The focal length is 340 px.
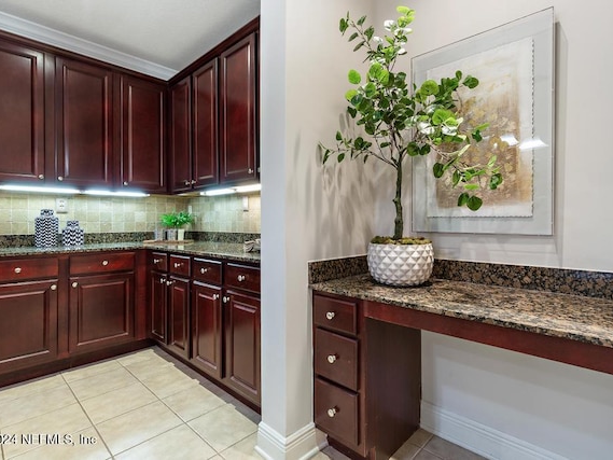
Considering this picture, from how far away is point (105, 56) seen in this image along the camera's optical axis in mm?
2961

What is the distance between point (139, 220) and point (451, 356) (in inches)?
120

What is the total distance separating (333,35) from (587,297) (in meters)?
1.60

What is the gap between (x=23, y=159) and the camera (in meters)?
2.53

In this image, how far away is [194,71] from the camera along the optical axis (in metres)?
2.78

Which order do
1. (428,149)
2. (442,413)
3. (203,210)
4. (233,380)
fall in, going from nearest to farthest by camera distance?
(428,149)
(442,413)
(233,380)
(203,210)

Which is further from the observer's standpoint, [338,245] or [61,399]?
[61,399]

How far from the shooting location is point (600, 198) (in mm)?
1210

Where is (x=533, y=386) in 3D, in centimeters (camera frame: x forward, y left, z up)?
(138, -96, -66)

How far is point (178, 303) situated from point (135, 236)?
1223 millimetres

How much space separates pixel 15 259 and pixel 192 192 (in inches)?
49.0

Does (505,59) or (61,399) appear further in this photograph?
(61,399)

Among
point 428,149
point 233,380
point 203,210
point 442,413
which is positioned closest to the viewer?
point 428,149

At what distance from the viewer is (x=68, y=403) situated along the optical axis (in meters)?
2.10

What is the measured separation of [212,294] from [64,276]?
121 cm

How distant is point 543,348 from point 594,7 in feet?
4.15

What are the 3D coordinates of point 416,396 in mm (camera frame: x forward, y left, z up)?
(1716, -571, -864)

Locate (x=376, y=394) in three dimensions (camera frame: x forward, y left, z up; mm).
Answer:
(1428, -302, -706)

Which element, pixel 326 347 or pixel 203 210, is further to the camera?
pixel 203 210

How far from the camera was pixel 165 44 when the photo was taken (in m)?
2.82

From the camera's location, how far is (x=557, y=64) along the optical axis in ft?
4.25

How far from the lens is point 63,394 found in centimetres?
221

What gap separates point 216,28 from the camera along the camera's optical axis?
2.57m
